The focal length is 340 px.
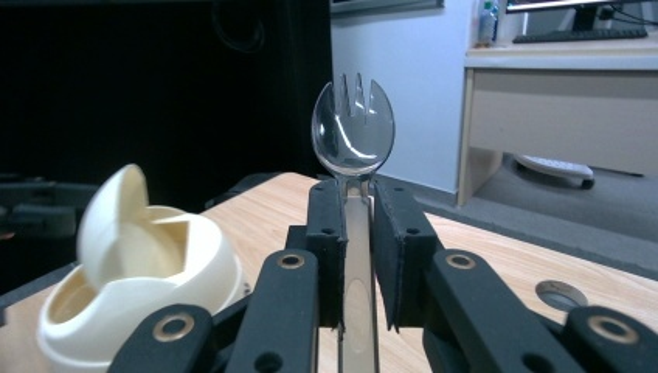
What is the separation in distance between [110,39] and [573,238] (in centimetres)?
194.8

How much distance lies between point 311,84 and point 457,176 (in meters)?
0.85

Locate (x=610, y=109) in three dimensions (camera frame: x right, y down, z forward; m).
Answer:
(0.960, -0.260, 1.138)

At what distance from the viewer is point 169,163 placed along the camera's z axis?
1509 millimetres

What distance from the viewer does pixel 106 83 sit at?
1.25 metres

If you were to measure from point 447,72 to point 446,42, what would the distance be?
0.12m

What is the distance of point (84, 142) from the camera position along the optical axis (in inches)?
49.10

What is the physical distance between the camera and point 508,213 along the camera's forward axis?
5.159 feet

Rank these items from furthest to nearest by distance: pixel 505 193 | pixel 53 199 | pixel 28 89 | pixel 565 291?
pixel 505 193 → pixel 28 89 → pixel 565 291 → pixel 53 199

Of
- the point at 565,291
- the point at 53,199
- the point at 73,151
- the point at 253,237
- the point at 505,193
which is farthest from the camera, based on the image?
the point at 505,193

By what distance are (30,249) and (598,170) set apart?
269.8cm

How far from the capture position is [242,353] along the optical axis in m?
0.05

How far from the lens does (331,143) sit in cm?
12.4

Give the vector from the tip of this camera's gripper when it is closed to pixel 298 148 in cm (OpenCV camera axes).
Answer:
(-16.8, -20.9, 171.0)

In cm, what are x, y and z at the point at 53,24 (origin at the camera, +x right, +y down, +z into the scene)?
(-89.6, -52.8, 109.3)

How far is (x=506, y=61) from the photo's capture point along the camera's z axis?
129.4 centimetres

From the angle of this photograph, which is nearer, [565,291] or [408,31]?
[565,291]

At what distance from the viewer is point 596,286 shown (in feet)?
1.26

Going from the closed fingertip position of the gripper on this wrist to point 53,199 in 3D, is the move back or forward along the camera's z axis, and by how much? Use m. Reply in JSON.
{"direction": "forward", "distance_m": 0.217}

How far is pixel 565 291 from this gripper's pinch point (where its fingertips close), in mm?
395

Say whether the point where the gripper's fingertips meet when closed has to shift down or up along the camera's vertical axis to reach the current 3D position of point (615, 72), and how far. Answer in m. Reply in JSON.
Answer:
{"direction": "up", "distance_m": 0.378}

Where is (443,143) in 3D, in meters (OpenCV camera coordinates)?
(0.546, -0.201, 1.605)

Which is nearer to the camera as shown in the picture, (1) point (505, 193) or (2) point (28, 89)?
(2) point (28, 89)

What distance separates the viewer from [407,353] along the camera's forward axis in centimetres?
33.3

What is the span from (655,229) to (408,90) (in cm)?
116.2

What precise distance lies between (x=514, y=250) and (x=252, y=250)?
1.223ft
